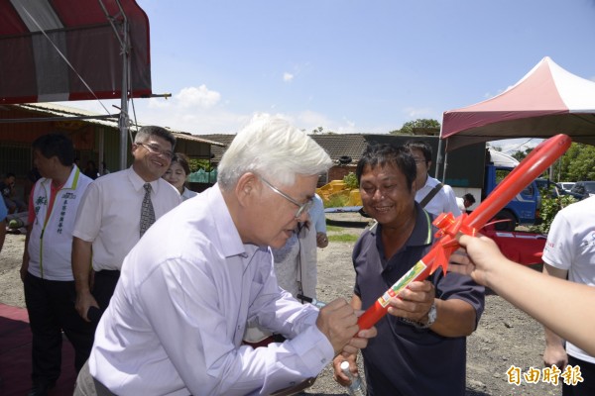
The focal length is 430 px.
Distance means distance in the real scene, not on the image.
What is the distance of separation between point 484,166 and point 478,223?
1432cm

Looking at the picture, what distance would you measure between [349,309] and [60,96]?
15.3ft

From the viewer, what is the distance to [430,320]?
5.20 ft

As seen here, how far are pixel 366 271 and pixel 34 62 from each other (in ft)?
15.6

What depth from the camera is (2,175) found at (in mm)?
12031

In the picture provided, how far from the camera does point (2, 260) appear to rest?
7848mm

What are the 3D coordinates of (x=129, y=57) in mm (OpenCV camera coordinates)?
(-1605, -1340, 4059)

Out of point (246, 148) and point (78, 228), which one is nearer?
point (246, 148)

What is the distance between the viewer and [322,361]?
50.8 inches

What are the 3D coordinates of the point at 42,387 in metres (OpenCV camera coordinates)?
(-2.01, 1.50, 3.35)

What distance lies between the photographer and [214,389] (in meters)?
1.20

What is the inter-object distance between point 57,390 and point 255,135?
339 centimetres

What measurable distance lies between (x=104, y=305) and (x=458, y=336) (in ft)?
7.94

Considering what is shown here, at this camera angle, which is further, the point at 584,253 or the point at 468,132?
the point at 468,132

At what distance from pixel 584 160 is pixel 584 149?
410 cm

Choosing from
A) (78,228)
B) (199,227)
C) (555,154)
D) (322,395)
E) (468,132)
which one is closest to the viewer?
(555,154)

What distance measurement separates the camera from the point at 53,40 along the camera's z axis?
4641 millimetres

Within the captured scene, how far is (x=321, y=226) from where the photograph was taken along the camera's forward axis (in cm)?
432

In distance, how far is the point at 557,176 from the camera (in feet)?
134

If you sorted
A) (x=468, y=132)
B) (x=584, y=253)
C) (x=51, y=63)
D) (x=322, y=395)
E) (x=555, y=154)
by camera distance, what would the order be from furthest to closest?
(x=468, y=132)
(x=51, y=63)
(x=322, y=395)
(x=584, y=253)
(x=555, y=154)

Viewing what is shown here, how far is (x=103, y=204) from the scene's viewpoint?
2949mm

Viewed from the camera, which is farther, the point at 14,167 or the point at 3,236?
the point at 14,167

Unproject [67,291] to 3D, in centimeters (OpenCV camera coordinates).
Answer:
(-180, 73, 332)
